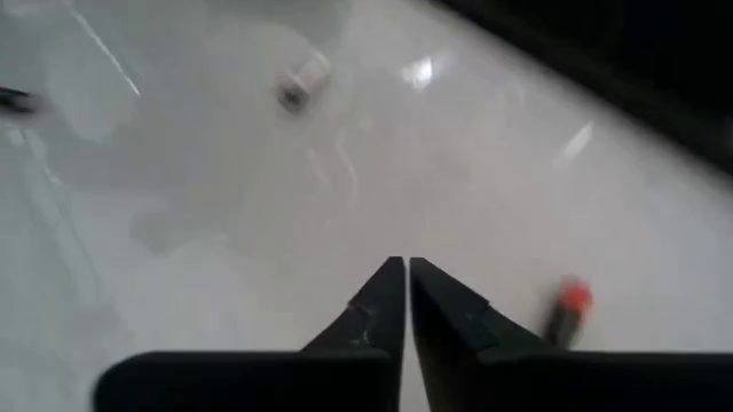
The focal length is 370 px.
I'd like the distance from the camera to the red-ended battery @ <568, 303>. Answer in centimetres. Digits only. 18.7
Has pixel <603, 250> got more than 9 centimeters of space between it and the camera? yes
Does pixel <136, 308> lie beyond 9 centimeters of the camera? yes
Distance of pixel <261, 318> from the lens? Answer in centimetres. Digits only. 18.6
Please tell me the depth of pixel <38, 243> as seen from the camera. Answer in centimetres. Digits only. 20.4
